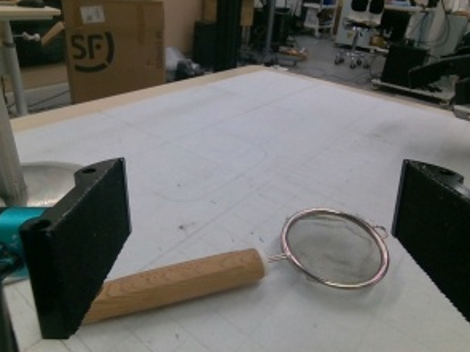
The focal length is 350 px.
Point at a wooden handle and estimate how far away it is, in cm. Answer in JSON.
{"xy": [174, 284], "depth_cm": 19.0}
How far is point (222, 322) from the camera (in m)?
0.190
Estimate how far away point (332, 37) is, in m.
3.696
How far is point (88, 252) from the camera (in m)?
0.077
